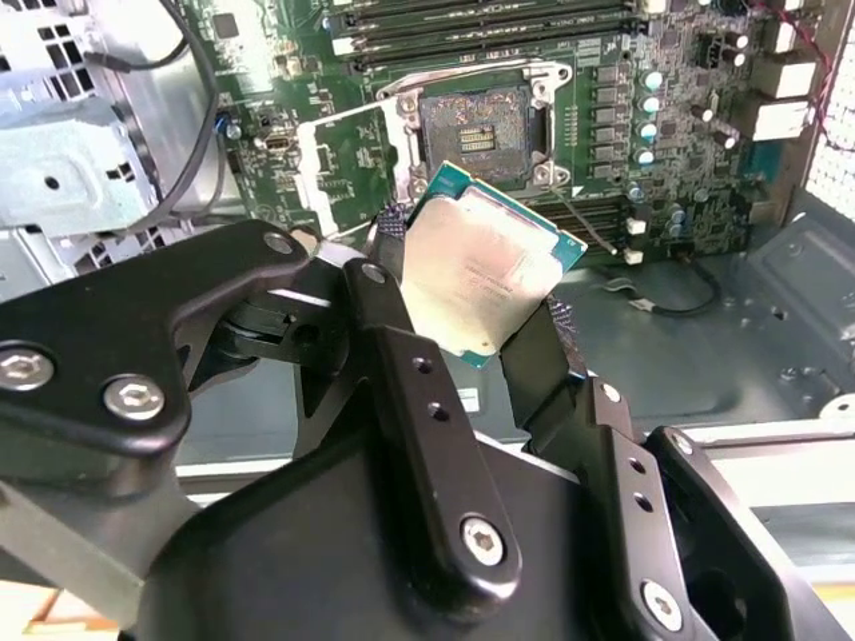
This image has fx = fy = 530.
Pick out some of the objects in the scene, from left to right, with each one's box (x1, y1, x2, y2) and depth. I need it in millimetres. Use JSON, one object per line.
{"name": "black cable", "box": [83, 37, 188, 73], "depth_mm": 280}
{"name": "black cable", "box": [159, 214, 248, 228], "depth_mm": 343}
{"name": "black cable", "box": [175, 135, 227, 222], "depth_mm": 340}
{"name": "green motherboard", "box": [183, 0, 782, 260], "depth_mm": 289}
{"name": "black cable", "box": [600, 256, 723, 318], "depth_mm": 318}
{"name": "red wire", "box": [753, 1, 855, 152], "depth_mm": 240}

